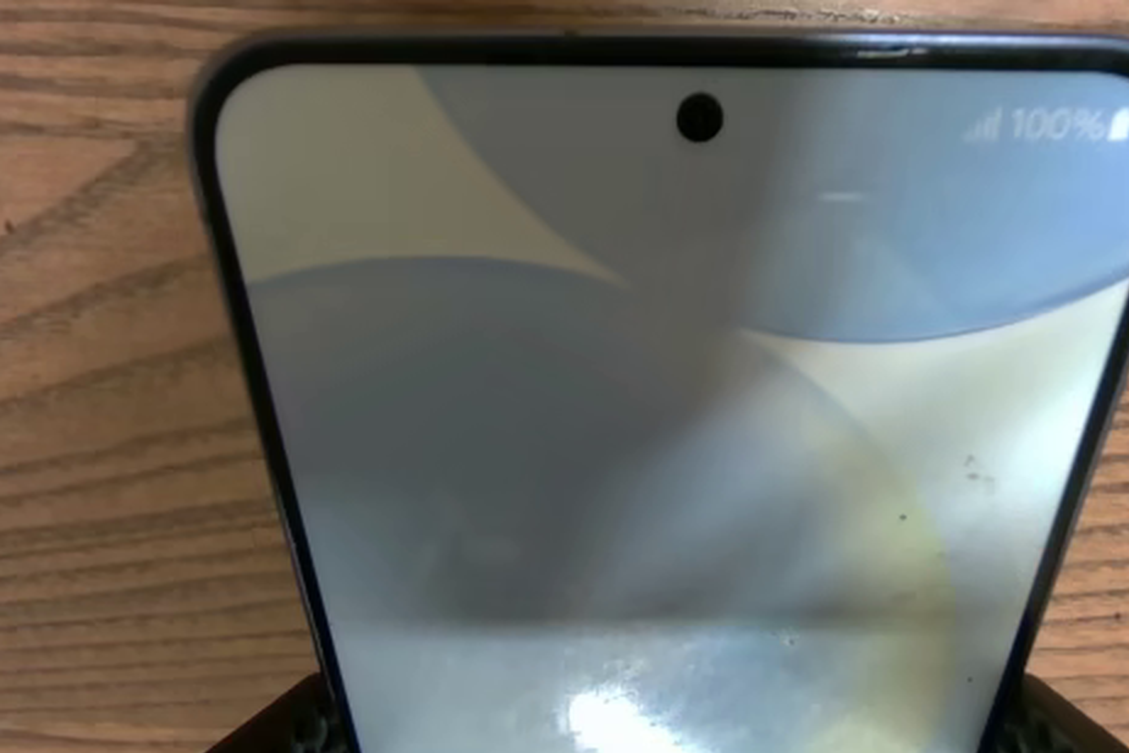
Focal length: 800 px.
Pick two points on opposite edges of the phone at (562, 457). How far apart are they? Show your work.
Physical span ≈ 7.5 cm
Opposite edges: (267, 457), (1096, 457)
Span in pixels = 1096 − 267 = 829 px
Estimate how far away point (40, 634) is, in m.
0.16
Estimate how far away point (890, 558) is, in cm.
7.6
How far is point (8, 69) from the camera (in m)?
0.12
